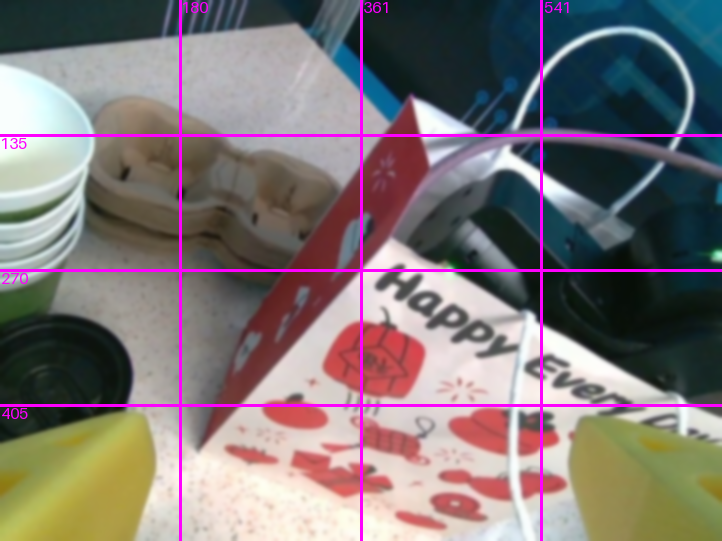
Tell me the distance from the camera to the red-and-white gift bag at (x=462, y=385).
10.1 inches
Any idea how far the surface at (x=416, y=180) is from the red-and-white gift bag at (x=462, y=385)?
4.0 inches
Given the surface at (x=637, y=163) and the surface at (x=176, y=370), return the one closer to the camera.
the surface at (x=176, y=370)
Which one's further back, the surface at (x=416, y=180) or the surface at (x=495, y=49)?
the surface at (x=495, y=49)
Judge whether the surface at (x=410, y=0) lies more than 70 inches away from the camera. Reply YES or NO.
NO
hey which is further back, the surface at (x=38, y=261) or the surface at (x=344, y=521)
the surface at (x=344, y=521)
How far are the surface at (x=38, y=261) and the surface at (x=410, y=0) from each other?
24.5 inches
